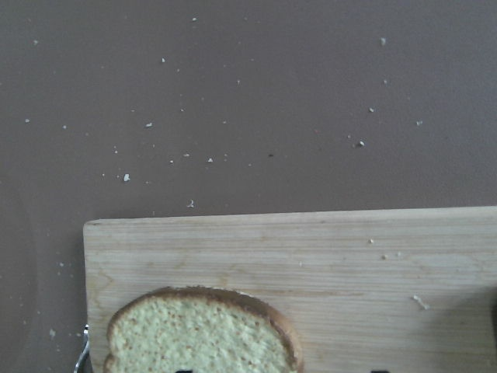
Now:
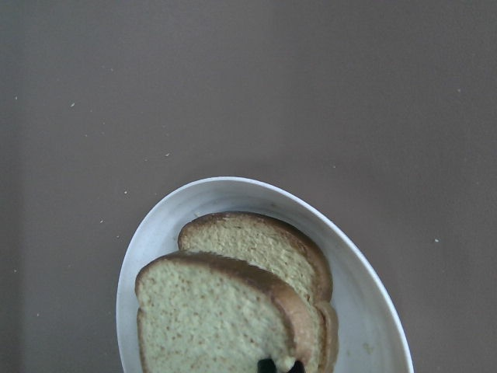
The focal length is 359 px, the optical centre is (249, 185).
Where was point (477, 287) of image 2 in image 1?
[20, 207]
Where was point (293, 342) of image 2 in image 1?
moved
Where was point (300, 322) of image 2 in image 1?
moved
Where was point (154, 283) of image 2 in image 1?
moved
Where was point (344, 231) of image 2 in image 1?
out of view
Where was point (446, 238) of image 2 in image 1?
[3, 179]
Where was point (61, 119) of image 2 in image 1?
out of view
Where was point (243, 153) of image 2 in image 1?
out of view
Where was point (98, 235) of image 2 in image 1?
out of view
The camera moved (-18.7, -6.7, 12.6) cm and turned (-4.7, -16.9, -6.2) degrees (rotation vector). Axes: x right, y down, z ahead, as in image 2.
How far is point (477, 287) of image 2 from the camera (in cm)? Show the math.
In image 1: (20, 207)
Lens distortion: small
With the camera's turn undone = (20, 207) rotated by (4.7, 16.9, 6.2) degrees = (149, 160)
Disparity in x = 149 - 477 = -328 px
Pixels from centre = 149 - 249 = -100 px
Depth = (focal length * move right - pixels from centre * move ahead) / disparity = (359 * (-18.7) - (-100) * 12.6) / (-328) = (-6713.3 - (-1260)) / (-328) = -5453.3 / (-328) = 16.6 cm
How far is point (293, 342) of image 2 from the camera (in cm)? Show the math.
In image 1: it moved, so can't triangulate
Depth by eye ≈ 14.9 cm
